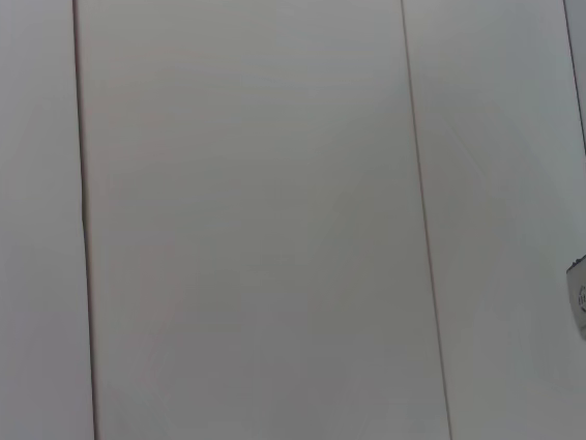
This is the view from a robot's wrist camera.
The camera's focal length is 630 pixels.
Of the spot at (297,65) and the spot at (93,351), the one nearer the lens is the spot at (93,351).
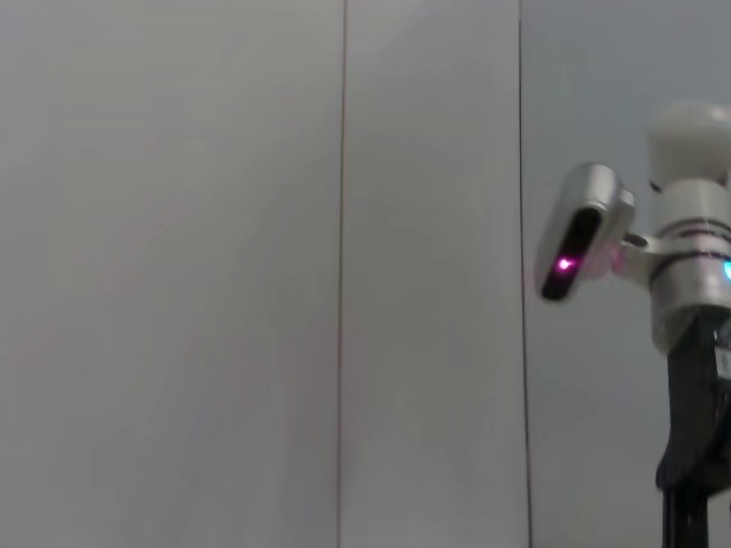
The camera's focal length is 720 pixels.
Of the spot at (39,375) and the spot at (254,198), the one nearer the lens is the spot at (39,375).
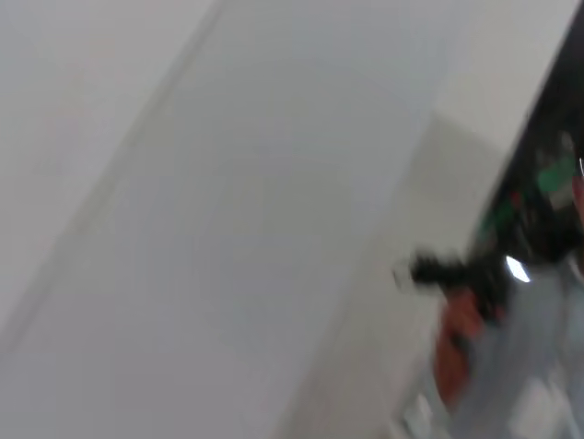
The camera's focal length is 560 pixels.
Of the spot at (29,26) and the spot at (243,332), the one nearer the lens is the spot at (29,26).
